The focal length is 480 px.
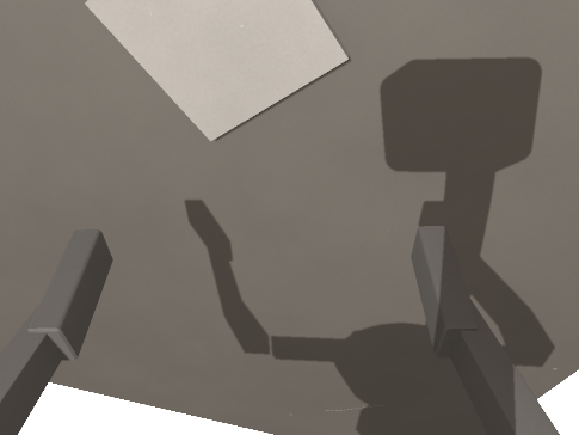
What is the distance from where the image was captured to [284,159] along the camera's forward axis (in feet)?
0.55

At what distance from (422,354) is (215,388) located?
0.13 m

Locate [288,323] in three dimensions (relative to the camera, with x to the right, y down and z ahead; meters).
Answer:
(-0.001, 0.052, 0.236)

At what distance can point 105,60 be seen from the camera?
0.493ft

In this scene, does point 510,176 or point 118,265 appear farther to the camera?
point 118,265

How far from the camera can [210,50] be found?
14.0cm

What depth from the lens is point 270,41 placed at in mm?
136

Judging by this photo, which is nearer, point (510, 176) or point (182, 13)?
point (182, 13)

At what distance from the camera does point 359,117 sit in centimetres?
15.4

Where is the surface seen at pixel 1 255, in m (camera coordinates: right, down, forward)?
(-0.136, 0.018, 0.224)

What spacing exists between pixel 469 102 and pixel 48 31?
13.1 cm

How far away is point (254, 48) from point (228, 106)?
0.072 feet

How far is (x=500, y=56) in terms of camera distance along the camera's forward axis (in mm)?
136

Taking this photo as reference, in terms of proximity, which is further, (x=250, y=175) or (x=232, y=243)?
(x=232, y=243)

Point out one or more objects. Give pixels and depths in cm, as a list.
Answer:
- tile (222, 43): 13.8 cm

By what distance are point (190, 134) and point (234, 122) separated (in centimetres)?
1.9

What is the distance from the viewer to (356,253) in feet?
0.65

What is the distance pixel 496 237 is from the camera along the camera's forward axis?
0.598 ft
